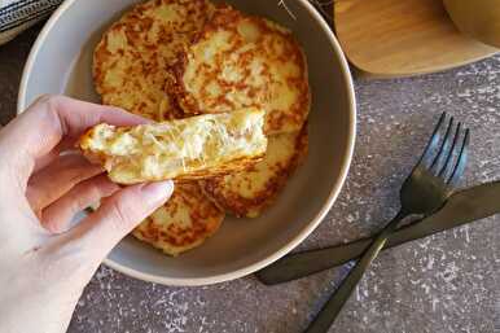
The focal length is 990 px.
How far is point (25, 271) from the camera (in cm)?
42.6
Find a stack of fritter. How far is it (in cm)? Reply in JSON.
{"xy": [207, 79], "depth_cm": 58.2}
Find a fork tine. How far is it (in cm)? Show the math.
Position in the image: (451, 152)
Edges: (444, 180), (460, 122)
Span in the image = sqrt((460 - 444)^2 + (180 - 122)^2) = 60 px
Actual span ≈ 3.6 cm
Depth = focal length * actual span / span in the image = 990 * 3.6 / 60 = 59.4 cm
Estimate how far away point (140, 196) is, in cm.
45.8
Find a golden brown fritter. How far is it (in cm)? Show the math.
Position in the image: (178, 147)
Edges: (84, 154), (266, 139)
Span in the image = sqrt((266 - 84)^2 + (154 - 139)^2) = 183 px
Actual span ≈ 8.4 cm
Depth = focal length * actual span / span in the image = 990 * 8.4 / 183 = 45.4 cm
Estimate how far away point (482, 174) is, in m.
0.60
